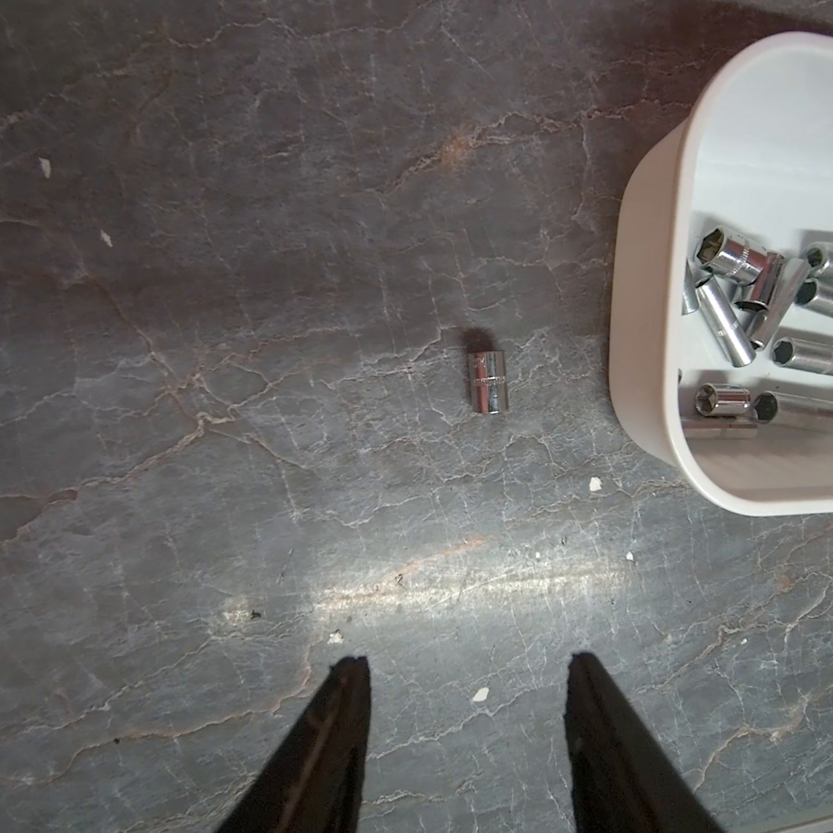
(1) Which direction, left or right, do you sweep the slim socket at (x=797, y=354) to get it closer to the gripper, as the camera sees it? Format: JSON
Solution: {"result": "left"}
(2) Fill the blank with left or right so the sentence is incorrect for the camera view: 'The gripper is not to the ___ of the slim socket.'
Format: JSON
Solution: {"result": "left"}
